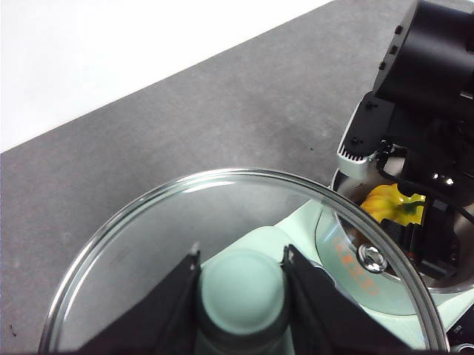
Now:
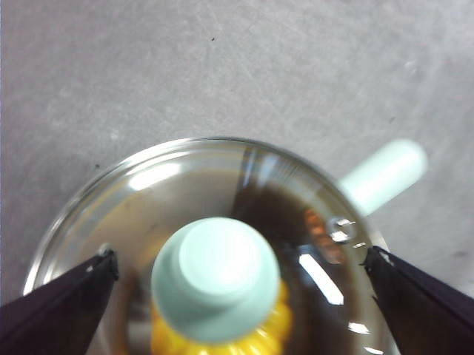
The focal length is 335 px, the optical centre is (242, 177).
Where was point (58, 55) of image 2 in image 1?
[296, 78]
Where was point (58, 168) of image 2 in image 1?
[289, 144]
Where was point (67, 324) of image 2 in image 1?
on the gripper
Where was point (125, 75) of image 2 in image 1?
[336, 99]
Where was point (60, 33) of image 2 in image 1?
[298, 64]
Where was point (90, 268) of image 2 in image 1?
on the gripper
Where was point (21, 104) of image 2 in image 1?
[271, 102]
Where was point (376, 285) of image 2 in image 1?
on the gripper
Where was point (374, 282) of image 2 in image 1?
on the gripper
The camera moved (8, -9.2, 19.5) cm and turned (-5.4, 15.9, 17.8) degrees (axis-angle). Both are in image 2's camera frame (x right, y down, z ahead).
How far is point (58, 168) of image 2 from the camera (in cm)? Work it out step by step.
In image 1: (289, 144)
Lens distortion: small
Corrected for the turn = (289, 144) rotated by (5.4, -15.9, -17.8) degrees = (179, 113)
Disparity in x = 179 - 58 = 121 px
Pixels from centre = 179 - 242 = -63 px
Depth = (focal length * move right - pixels from centre * move ahead) / disparity = (335 * 8 - (-63) * 19.5) / 121 = (2680 - (-1228.5)) / 121 = 3908.5 / 121 = 32.3 cm
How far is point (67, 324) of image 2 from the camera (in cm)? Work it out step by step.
In image 1: it moves with the camera, so can't triangulate
Depth by eye: about 9.4 cm
